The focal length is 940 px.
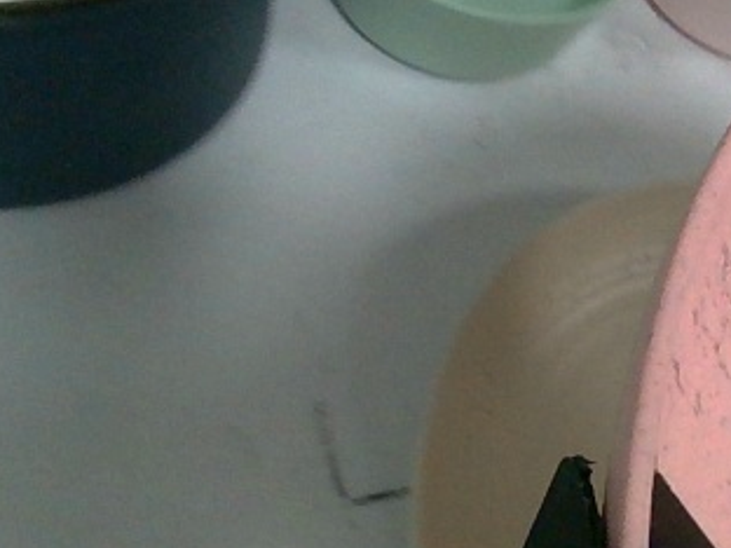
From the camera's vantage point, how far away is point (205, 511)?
24.5 cm

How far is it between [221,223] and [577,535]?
0.718 ft

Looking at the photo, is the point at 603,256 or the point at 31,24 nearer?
the point at 31,24

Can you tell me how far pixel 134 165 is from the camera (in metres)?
0.280

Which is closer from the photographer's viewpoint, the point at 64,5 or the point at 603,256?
the point at 64,5

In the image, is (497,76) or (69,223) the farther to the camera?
(497,76)

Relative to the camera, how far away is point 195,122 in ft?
0.936

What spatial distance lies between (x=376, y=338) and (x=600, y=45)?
0.159m

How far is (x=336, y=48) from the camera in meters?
0.329

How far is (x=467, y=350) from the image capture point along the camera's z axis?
0.814 feet

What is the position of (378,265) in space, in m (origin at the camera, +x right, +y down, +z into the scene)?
(0.005, -0.003, 0.290)

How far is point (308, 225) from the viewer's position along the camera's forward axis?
293mm

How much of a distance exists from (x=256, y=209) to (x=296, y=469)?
83mm

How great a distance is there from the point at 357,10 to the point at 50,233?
4.86 inches

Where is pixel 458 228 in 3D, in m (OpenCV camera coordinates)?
(0.030, -0.015, 0.301)

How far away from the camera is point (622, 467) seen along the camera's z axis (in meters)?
0.086

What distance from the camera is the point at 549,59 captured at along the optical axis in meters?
0.331
